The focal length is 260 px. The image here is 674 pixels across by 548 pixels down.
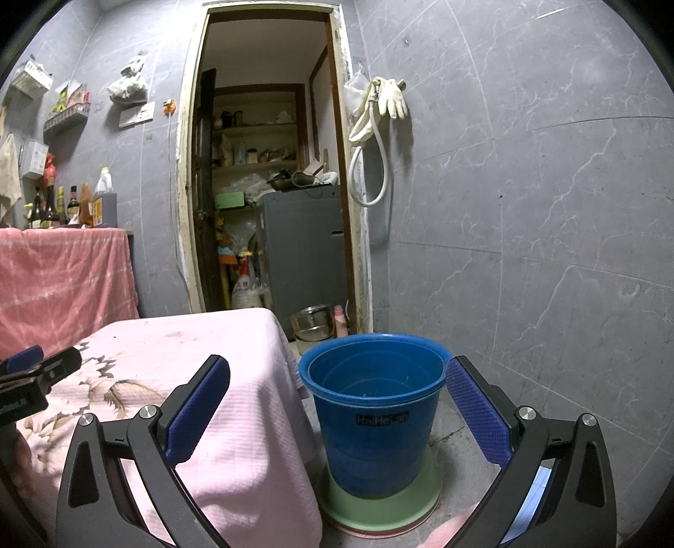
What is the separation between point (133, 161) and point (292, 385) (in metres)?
1.03

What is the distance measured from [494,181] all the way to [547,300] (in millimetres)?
318

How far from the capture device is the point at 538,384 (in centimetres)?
44.7

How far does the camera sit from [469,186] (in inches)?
24.22

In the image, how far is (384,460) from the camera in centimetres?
35.0

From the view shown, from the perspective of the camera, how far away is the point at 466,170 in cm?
61.3

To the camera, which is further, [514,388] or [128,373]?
[514,388]

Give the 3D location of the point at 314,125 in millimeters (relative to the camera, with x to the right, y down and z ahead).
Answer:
(-173, -1358, 1970)

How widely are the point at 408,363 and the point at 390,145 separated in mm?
852

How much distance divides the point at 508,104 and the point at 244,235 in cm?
201.8

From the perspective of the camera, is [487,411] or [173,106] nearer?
[487,411]

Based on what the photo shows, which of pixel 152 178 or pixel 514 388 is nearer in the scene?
pixel 514 388

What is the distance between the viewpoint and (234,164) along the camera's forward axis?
199.4 centimetres

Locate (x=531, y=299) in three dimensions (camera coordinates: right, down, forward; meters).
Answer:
(0.461, 0.043, 0.478)

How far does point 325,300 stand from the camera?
4.887ft

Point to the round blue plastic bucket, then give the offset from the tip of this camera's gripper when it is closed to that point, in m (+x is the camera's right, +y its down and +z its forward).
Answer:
(373, 413), offset (0.052, 0.144, 0.189)

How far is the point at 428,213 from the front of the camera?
2.680 feet

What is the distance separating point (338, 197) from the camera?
143.3 cm
